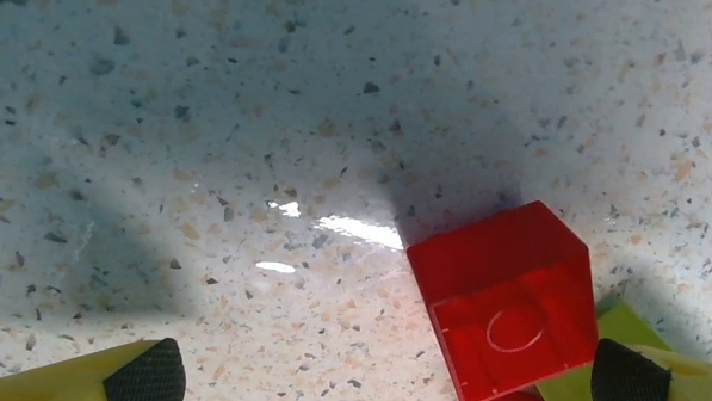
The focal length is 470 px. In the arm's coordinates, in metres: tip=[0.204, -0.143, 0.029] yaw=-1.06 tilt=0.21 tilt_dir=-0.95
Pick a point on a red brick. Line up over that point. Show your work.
Red brick: at (508, 303)
Where the gripper would land: (371, 302)
Offset right in the image ≈ 0.024 m
Offset up in the image ≈ 0.014 m
Image right, in the arm's axes = (cos(yaw), sin(yaw)) = (cos(-1.06), sin(-1.06)) = (0.489, -0.872)
Image up, in the arm's axes = (-sin(yaw), cos(yaw)) = (0.872, 0.489)
Move = offset right × image right + offset up × image up = 0.024 × (0.489, -0.872) + 0.014 × (0.872, 0.489) = (0.024, -0.014) m
New position = tip + move = (0.204, -0.143) + (0.024, -0.014) = (0.228, -0.157) m
Length of the move = √(0.024² + (-0.014)²) = 0.028 m
Lined up to begin with (within 0.02 m)? 0.028 ≥ 0.02, so no
